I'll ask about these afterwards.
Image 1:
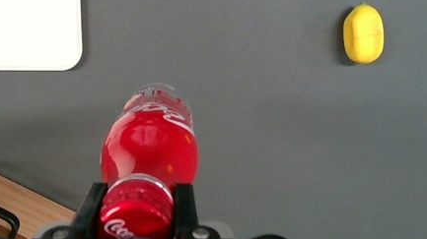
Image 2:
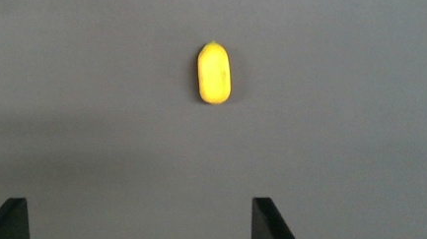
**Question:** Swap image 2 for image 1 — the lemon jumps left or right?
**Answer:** Right

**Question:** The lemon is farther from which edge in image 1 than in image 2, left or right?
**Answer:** Left

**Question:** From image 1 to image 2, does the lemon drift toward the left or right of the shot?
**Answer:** Left

